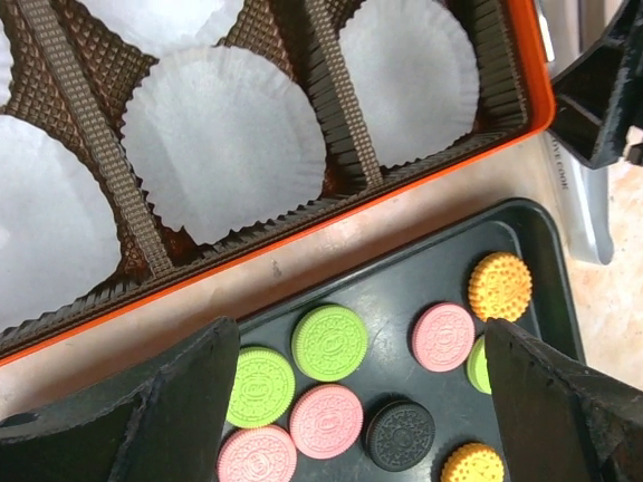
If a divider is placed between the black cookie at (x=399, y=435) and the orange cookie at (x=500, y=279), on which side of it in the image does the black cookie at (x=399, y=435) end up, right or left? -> left
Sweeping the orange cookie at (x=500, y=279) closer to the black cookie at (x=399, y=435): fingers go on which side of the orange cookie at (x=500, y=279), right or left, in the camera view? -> right
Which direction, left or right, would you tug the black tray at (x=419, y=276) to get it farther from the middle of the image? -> right
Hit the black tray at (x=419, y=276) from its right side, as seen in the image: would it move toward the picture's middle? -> yes
